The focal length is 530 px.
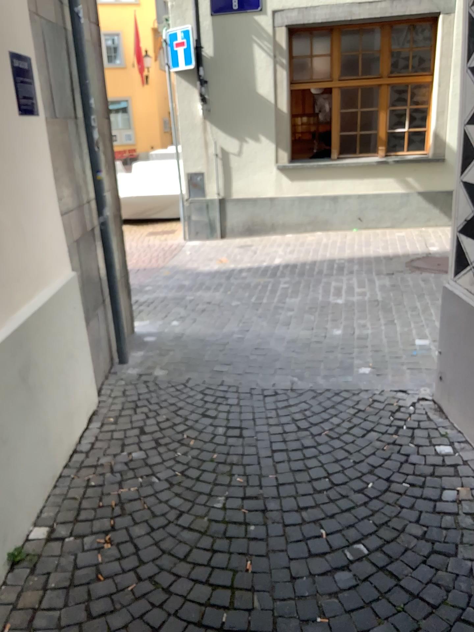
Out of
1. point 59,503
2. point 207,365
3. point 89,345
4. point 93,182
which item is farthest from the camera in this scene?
point 207,365

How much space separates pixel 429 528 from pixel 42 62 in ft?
9.62

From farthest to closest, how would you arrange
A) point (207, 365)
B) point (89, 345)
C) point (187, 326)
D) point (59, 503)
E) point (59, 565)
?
point (187, 326) → point (207, 365) → point (89, 345) → point (59, 503) → point (59, 565)

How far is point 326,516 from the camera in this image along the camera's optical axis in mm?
2311

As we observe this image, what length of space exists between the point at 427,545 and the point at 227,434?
125 cm

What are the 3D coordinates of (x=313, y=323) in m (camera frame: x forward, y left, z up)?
(4.75, -0.69, -0.13)

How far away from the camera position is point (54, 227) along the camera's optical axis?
9.47 ft

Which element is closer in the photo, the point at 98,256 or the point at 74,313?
the point at 74,313

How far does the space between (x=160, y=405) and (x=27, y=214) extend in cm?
145

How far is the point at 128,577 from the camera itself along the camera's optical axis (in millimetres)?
1994

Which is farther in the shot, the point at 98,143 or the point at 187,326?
the point at 187,326

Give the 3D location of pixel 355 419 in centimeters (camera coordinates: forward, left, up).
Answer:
(309, -69, -64)

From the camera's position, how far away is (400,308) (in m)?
4.92

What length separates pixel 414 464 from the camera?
2.62m

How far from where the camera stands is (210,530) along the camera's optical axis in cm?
224

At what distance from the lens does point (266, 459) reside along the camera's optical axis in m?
2.76

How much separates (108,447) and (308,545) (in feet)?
4.11

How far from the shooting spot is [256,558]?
82.4 inches

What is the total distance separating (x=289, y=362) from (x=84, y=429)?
158 centimetres

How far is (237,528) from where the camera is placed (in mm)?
2254

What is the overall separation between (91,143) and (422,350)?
9.16 feet

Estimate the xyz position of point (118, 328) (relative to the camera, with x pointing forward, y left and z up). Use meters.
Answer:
(4.21, 0.93, -0.15)
